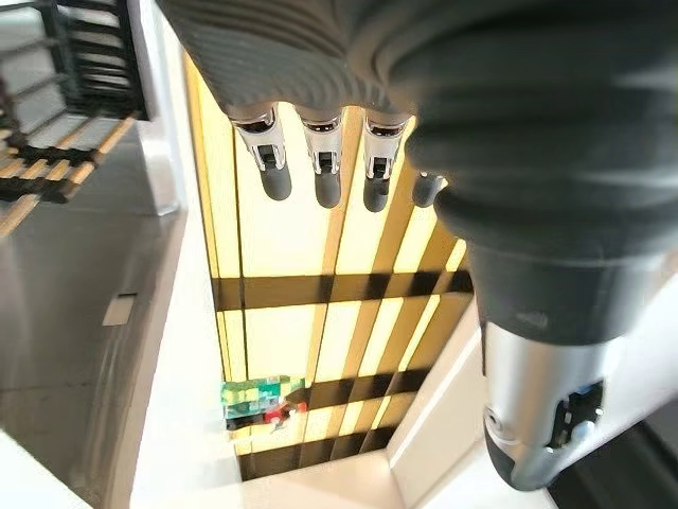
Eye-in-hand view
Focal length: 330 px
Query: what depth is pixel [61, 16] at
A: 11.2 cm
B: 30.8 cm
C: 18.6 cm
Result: B
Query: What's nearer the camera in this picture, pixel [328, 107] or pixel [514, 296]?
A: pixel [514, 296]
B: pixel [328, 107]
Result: A
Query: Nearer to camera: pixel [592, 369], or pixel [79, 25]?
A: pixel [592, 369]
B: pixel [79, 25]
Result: A
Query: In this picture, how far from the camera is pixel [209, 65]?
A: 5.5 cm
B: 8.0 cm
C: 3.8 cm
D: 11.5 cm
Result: B
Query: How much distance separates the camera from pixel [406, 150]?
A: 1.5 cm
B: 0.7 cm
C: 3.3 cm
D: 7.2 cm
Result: D
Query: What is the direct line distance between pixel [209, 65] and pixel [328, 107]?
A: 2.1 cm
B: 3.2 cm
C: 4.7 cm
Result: B
